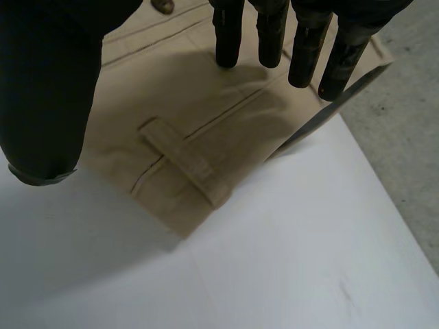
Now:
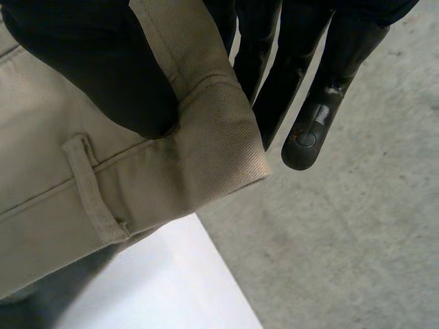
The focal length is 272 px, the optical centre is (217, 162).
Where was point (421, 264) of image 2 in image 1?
out of view
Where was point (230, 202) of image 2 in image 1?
[404, 121]
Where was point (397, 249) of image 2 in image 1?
out of view
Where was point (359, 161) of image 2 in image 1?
out of view
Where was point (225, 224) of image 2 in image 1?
[394, 149]
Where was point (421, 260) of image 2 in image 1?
out of view
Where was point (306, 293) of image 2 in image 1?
out of view
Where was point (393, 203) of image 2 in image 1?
out of view
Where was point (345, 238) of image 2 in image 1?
out of view
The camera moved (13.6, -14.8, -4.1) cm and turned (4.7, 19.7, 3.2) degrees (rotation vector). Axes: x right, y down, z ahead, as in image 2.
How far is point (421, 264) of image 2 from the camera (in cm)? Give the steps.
Match in image 1: out of view, so can't triangulate
Estimated depth ≈ 53.4 cm
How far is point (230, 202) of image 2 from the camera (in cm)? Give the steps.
Match in image 1: (404, 121)
Lens distortion: small
With the camera's turn undone = (404, 121) rotated by (-4.7, -19.7, -3.2) degrees = (286, 142)
Shift in y = 142 - 202 = -60 px
Pixels from centre = 142 - 162 = -20 px
Depth = (focal length · move down - pixels from centre · move ahead) / shift = (272 · (-14.8) - (-20) · (-4.1)) / (-60) = (-4025.6 - 82) / (-60) = -4107.6 / (-60) = 68.5 cm
